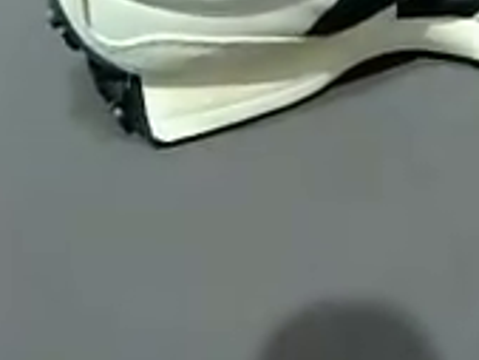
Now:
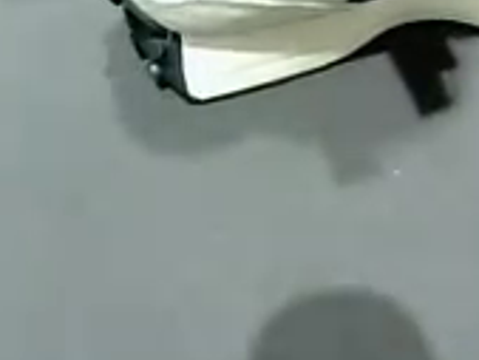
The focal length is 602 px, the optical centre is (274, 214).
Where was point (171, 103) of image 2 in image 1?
[139, 146]
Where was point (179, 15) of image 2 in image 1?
[135, 57]
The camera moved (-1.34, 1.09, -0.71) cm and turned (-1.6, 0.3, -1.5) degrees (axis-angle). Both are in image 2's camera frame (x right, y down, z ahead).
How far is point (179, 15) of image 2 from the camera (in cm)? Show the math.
In image 1: (135, 57)
Lens distortion: too large to triangulate
Depth by eye ≈ 20.6 cm
